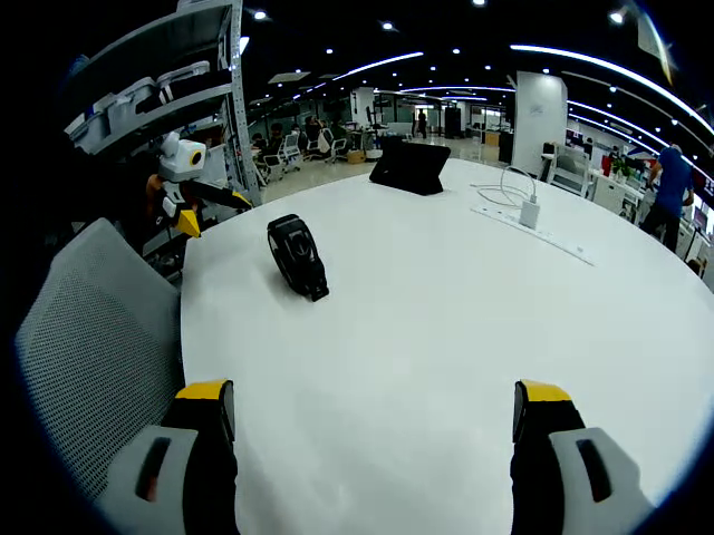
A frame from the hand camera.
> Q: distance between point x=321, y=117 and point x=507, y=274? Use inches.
I'd say 263.3in.
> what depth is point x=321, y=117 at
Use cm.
Approximately 529.6cm.
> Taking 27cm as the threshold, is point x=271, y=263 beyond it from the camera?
Yes.
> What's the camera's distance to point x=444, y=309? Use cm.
25.1cm from the camera.
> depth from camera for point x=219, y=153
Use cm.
Approximately 98.6cm.
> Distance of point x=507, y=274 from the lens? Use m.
That's 0.289m.
